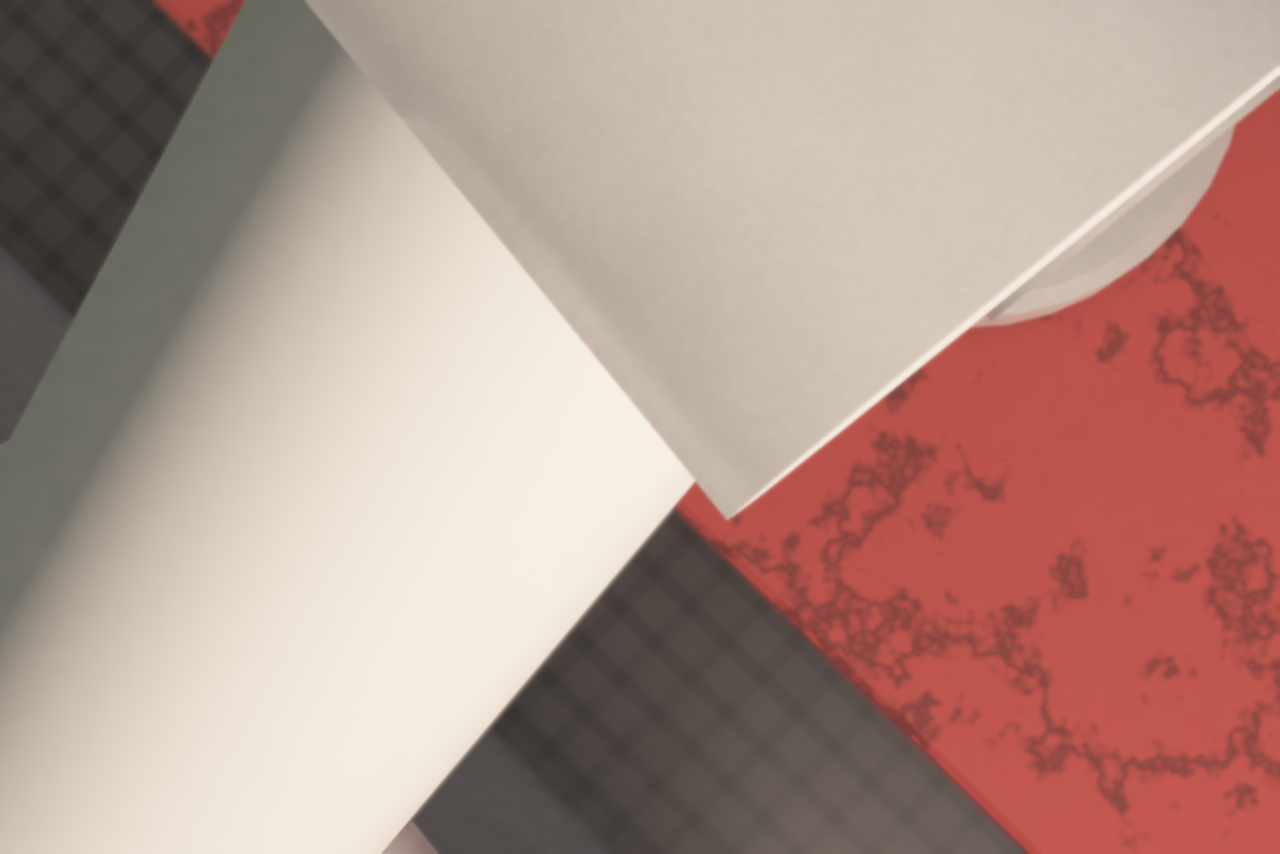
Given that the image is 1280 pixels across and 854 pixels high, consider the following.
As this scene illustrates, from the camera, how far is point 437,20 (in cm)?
27.9

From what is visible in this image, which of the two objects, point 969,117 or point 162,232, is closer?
point 969,117

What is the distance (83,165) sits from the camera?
1616mm

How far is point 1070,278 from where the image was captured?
711 millimetres

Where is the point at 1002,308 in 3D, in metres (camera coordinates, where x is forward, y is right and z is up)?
(0.641, 0.073, 0.024)

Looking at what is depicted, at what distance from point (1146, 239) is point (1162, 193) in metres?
0.01

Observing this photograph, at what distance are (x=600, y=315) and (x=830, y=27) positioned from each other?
0.140ft

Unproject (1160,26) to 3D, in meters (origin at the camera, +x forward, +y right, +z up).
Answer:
(0.257, 0.042, 0.032)

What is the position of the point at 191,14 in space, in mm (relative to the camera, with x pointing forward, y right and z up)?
(750, -106, 97)

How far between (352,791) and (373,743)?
0.52 inches

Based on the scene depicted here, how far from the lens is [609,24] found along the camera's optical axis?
26.6cm

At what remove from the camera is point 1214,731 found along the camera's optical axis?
0.74 meters

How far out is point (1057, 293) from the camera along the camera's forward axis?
71.3cm

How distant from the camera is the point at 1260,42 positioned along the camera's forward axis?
257 mm

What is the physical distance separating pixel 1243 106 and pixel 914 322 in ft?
1.18

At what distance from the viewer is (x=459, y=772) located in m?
1.23

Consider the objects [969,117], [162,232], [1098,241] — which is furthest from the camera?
[1098,241]

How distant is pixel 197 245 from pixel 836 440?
420 millimetres

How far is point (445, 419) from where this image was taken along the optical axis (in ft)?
1.06

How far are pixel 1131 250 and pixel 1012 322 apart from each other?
0.127ft

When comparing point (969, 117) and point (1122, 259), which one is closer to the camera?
point (969, 117)

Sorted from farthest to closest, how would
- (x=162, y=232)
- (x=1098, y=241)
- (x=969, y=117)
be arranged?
(x=1098, y=241)
(x=162, y=232)
(x=969, y=117)
